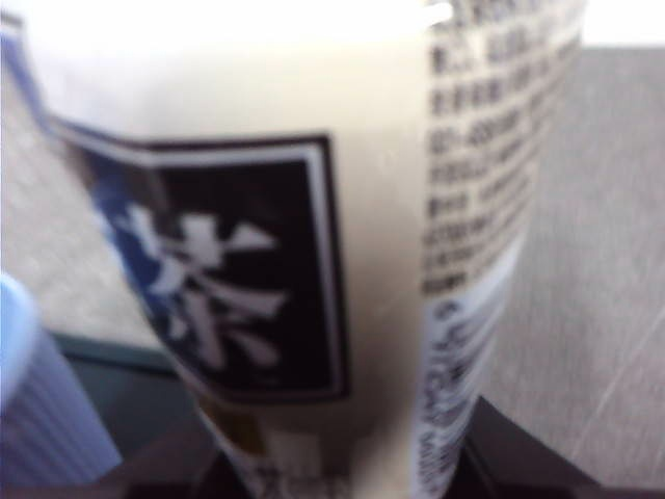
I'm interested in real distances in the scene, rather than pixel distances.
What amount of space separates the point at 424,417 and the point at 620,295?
0.22 metres

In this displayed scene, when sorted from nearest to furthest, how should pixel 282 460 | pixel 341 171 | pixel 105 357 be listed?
pixel 341 171
pixel 282 460
pixel 105 357

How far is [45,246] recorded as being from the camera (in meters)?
0.31

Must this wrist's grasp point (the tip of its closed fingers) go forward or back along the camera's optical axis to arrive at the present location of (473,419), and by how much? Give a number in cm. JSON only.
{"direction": "back", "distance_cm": 4.3}

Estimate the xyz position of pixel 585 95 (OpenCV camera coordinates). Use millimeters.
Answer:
(209, -131, 403)

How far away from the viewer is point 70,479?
0.12 meters

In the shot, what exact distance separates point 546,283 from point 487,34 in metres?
0.23

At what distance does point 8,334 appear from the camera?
114 millimetres

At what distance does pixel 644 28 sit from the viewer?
1.459ft

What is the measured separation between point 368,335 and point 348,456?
21 mm

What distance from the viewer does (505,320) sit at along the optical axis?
23.6 cm

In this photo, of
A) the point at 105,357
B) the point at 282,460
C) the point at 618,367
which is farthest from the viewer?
the point at 105,357

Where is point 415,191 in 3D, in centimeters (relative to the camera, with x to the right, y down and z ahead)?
(0.7, -0.5, 4.4)

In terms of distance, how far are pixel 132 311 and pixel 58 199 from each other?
0.16m

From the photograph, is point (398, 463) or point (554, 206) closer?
point (398, 463)

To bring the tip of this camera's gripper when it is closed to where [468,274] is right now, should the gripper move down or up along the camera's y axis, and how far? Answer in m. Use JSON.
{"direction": "up", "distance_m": 0.027}

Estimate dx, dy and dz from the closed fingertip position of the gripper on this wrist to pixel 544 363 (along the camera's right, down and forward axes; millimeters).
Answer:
(93, 23, 93)

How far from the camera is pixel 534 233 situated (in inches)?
11.09

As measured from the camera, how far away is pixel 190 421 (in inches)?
3.35

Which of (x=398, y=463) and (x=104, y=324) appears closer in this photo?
(x=398, y=463)

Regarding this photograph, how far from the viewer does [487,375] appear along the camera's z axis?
0.21 metres

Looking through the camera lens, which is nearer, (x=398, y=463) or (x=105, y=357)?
(x=398, y=463)

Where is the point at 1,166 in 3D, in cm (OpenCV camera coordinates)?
(-29.2, -7.0, 40.4)

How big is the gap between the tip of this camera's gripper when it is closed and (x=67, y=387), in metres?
0.07

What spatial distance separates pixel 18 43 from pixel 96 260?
0.29 meters

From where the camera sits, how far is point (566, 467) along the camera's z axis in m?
0.07

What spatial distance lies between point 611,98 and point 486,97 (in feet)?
1.40
